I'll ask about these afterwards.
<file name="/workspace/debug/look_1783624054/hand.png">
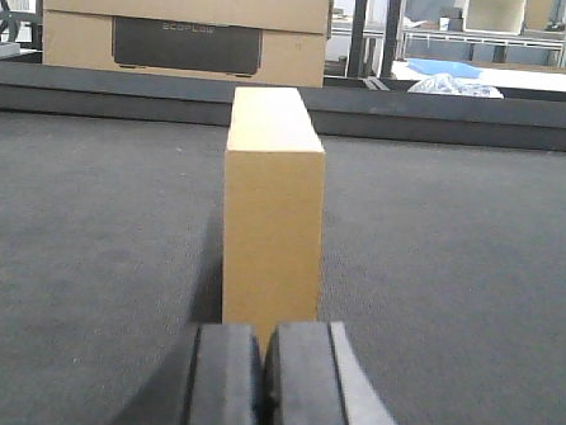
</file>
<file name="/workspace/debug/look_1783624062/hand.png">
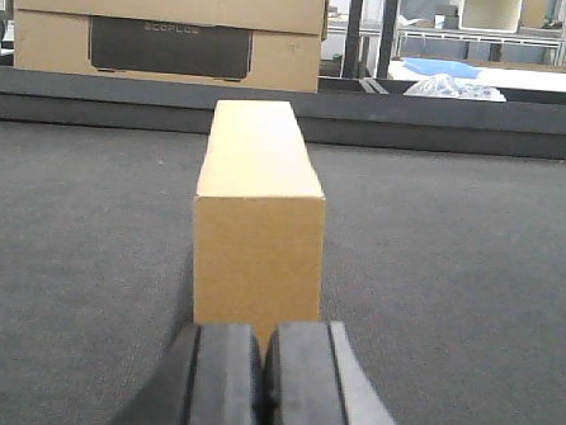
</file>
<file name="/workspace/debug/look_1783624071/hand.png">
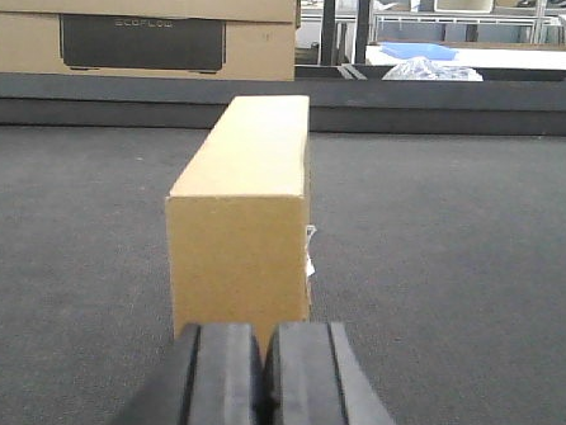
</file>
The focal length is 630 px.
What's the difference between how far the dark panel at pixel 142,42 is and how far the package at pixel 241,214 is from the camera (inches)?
Around 27.6 inches, I think.
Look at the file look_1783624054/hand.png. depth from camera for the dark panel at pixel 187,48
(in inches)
It's roughly 39.8 inches from the lens.
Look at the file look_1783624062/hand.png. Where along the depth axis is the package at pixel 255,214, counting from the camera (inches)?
Roughly 10.2 inches.
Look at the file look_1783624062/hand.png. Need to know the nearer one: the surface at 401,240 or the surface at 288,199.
The nearer one is the surface at 288,199.
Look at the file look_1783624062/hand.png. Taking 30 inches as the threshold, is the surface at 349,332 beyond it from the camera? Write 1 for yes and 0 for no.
0
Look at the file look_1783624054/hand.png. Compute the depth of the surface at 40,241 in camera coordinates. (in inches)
Somewhere near 21.9 inches.
